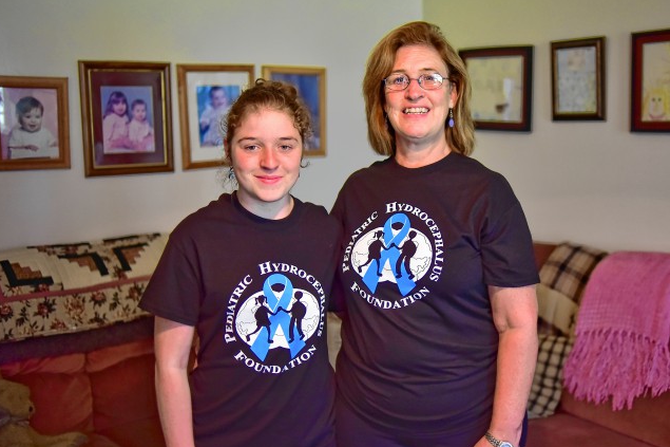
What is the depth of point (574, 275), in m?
2.842
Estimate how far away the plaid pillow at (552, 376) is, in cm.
267.6
